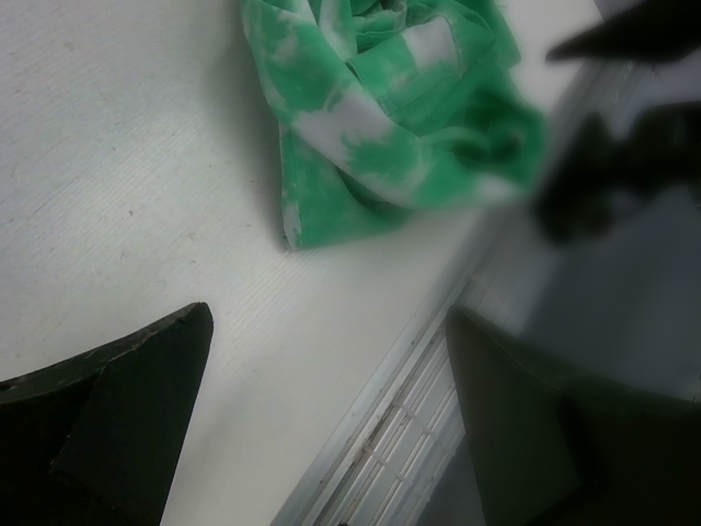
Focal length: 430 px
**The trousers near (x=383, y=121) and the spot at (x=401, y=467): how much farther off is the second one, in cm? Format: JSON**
{"answer_cm": 14.7}

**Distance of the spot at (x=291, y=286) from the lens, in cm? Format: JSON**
{"answer_cm": 36.4}

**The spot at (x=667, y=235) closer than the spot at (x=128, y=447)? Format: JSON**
{"answer": false}

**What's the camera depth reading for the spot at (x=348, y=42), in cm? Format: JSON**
{"answer_cm": 28.4}

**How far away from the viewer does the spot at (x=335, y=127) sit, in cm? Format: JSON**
{"answer_cm": 27.9}

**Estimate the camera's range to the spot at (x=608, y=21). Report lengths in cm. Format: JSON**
{"answer_cm": 22.7}

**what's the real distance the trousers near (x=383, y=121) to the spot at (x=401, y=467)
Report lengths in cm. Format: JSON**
{"answer_cm": 32.3}

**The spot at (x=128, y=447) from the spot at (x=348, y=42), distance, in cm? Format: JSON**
{"answer_cm": 27.3}

